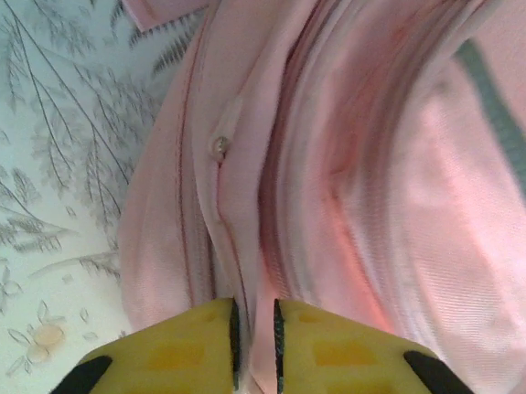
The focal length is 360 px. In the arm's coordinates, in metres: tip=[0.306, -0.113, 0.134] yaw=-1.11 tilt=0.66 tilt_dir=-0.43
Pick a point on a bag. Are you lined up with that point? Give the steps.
Bag: at (338, 162)
Spot straight below the gripper: (257, 315)
Error right in the image ≈ 0.033 m
Error up in the image ≈ 0.040 m
Image right, in the arm's axes = (cos(yaw), sin(yaw)) = (cos(-1.11), sin(-1.11)) = (0.445, -0.896)
Image up, in the arm's axes = (-sin(yaw), cos(yaw)) = (0.896, 0.445)
Move = error right × image right + error up × image up = 0.033 × (0.445, -0.896) + 0.040 × (0.896, 0.445) = (0.051, -0.012) m
New position = tip + move = (0.306, -0.113) + (0.051, -0.012) = (0.357, -0.125) m
Distance to move = √(0.051² + (-0.012)²) = 0.052 m
Lined up (within 0.02 m)? 0.052 ≥ 0.02, so no
